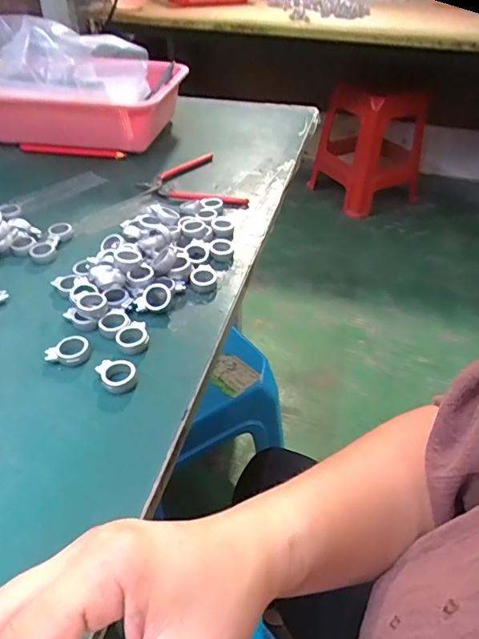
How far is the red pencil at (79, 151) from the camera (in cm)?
68.5
